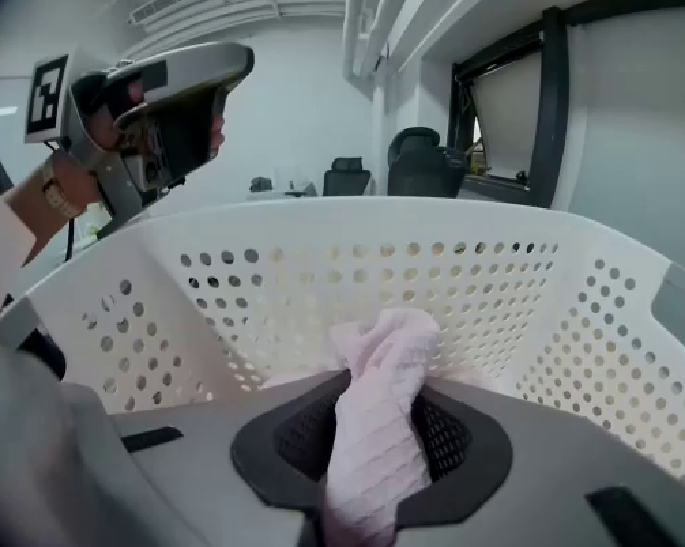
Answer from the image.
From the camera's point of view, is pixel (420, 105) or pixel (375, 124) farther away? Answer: pixel (375, 124)
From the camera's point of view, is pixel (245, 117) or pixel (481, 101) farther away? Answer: pixel (245, 117)
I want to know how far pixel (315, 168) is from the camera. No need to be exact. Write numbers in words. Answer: two hundred thirty-four centimetres
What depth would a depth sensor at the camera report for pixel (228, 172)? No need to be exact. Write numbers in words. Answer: two hundred thirty centimetres
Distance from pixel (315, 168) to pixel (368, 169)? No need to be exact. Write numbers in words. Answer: sixty-six centimetres
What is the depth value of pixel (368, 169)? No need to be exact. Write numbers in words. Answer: two hundred thirteen centimetres
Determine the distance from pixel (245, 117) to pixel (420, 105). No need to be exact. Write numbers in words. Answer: one hundred ninety-eight centimetres
